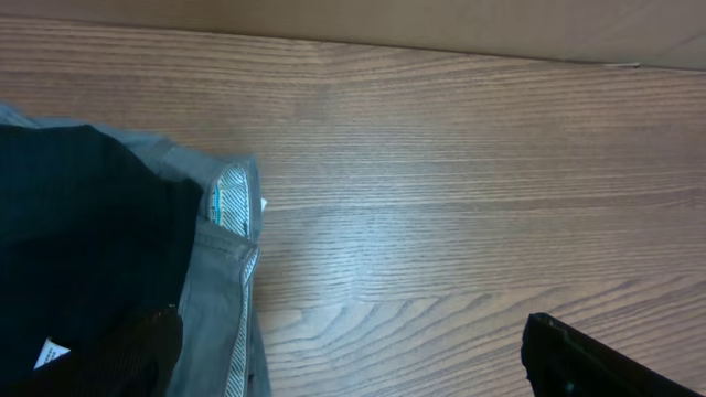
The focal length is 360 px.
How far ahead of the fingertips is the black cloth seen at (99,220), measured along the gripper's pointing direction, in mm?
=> about 85 mm
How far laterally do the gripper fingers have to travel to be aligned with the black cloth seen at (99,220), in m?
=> left by 0.128 m
